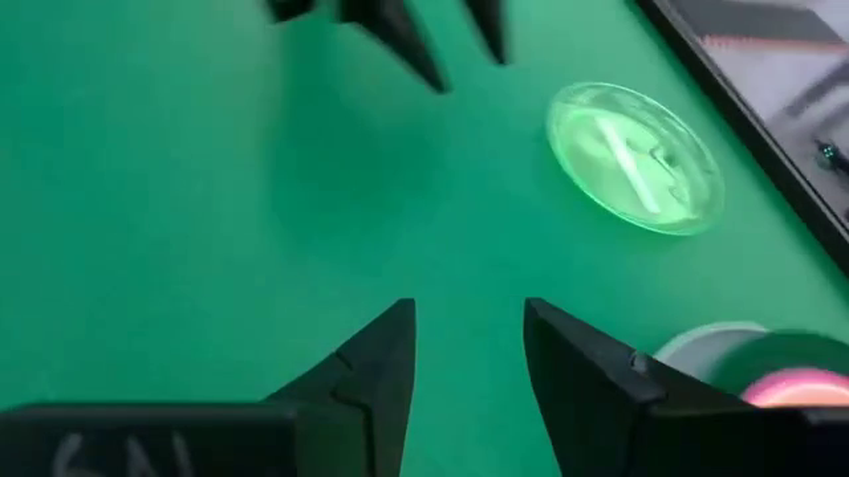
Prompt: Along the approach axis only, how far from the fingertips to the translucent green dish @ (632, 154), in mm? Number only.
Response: 268

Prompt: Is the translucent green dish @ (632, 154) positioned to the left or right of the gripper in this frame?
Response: right

